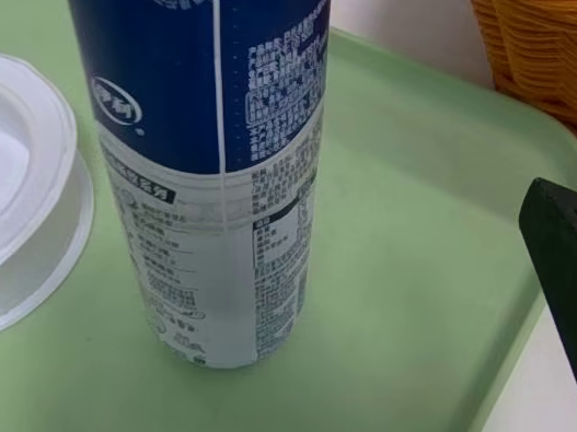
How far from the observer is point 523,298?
0.795ft

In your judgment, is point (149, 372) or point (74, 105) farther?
point (74, 105)

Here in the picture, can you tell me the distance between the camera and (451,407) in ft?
0.720

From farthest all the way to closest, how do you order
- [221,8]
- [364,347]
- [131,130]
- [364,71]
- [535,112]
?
[364,71] → [535,112] → [364,347] → [131,130] → [221,8]

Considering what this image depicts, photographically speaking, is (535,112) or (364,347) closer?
(364,347)

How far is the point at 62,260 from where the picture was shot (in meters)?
0.238

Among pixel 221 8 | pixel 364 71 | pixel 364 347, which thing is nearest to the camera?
pixel 221 8

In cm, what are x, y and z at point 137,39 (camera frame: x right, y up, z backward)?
(-2.4, 2.8, -11.0)

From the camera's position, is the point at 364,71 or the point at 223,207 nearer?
the point at 223,207

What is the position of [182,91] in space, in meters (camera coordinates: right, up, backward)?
(-0.018, 0.021, -0.118)

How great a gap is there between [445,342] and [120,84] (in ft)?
0.489

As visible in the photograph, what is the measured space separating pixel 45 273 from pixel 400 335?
4.62 inches

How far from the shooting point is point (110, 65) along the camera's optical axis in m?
0.118

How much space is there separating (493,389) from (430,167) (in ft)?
0.285

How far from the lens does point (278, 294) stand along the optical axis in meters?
0.186

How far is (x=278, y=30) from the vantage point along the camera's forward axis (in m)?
0.116

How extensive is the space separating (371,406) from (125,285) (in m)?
0.088

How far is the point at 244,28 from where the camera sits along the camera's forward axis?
0.111 metres

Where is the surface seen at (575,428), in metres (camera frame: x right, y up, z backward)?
(0.082, -0.062, -0.219)

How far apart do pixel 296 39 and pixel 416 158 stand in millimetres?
160

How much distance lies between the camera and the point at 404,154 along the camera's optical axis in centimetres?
27.5

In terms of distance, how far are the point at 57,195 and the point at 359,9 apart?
0.173 m

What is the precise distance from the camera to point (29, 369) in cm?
21.6
